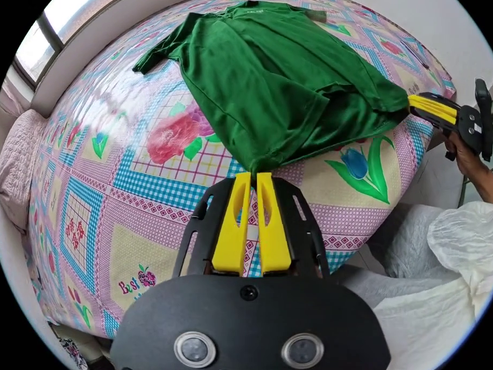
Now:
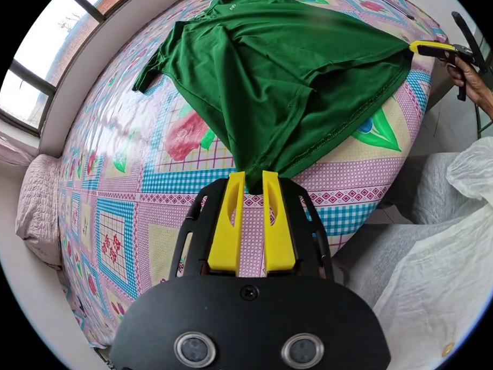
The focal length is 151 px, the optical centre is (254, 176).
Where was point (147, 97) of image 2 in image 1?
[143, 82]
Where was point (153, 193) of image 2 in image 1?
[124, 190]
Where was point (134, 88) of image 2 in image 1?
[135, 68]
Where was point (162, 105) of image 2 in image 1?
[155, 96]
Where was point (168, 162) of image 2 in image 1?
[146, 162]
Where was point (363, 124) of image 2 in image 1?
[357, 168]
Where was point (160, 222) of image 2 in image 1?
[126, 224]
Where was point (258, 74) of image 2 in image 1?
moved
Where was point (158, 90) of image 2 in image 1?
[155, 79]
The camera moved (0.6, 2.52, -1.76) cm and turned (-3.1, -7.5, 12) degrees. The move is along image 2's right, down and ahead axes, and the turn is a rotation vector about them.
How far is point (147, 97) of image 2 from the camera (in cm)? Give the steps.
Same point in image 1: (143, 82)
Lens distortion: too large to triangulate
Estimated depth ≈ 34.0 cm
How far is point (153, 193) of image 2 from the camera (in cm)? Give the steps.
Same point in image 1: (124, 190)
Lens distortion: too large to triangulate
Estimated depth ≈ 25.2 cm
